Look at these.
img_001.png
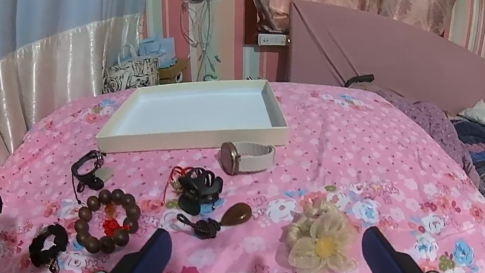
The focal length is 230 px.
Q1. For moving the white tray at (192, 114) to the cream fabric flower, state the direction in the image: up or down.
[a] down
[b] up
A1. [a]

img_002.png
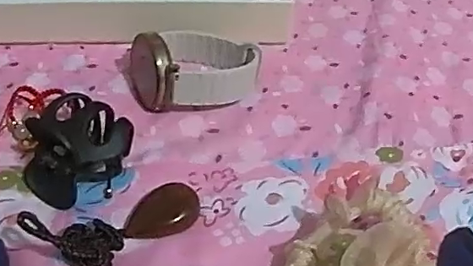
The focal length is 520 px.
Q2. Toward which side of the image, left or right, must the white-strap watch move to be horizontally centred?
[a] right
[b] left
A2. [a]

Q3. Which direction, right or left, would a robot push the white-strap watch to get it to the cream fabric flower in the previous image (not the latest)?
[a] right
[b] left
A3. [a]

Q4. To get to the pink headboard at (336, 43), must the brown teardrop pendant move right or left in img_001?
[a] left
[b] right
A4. [b]

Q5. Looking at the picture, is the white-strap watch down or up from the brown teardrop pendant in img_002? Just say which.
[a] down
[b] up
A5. [b]

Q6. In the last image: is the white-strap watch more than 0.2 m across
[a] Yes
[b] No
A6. [b]

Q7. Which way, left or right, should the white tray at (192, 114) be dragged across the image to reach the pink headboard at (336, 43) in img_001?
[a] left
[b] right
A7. [b]

